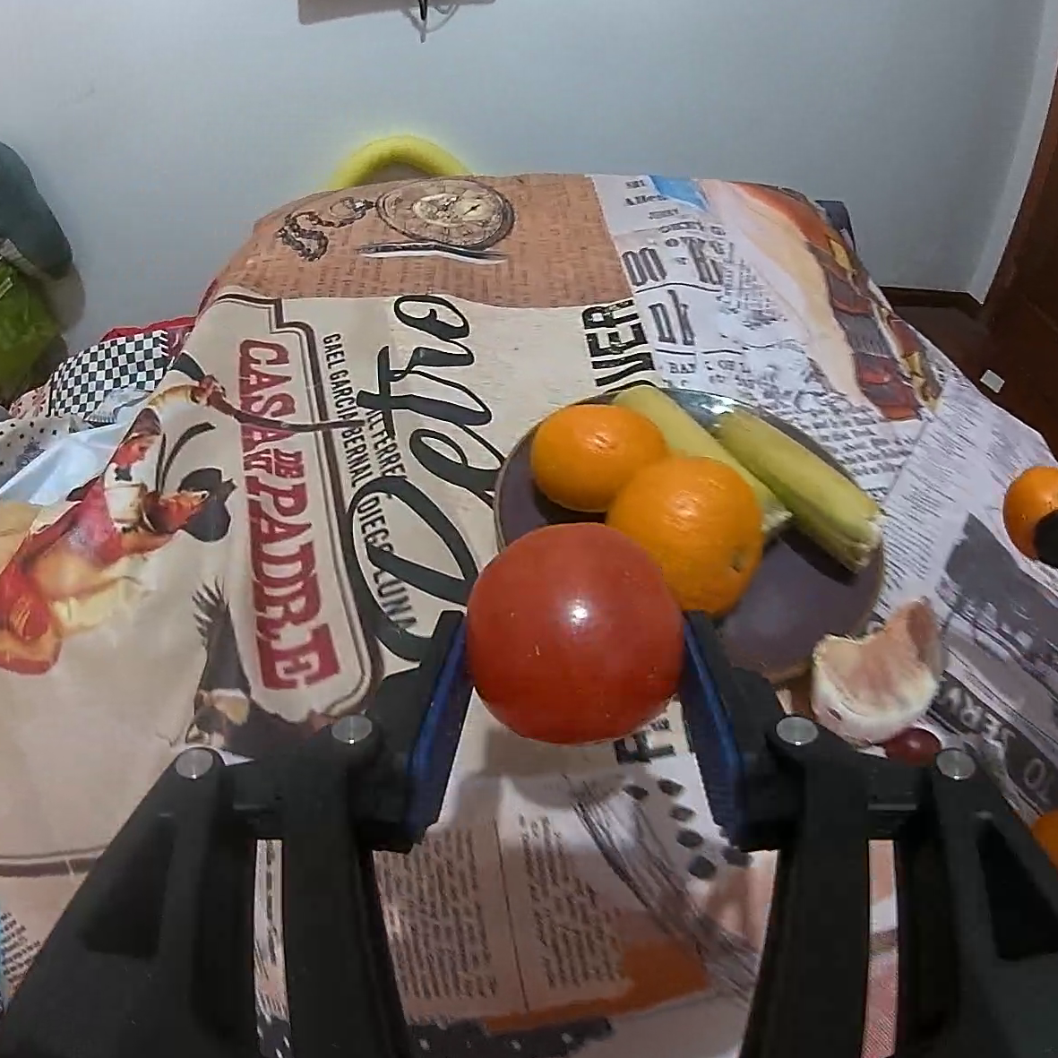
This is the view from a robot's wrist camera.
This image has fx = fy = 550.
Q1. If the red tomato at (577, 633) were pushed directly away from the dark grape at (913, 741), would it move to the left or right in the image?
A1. left

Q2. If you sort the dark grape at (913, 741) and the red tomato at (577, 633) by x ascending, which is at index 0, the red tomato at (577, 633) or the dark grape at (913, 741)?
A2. the red tomato

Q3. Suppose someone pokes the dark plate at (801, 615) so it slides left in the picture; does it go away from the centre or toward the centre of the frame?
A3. toward the centre

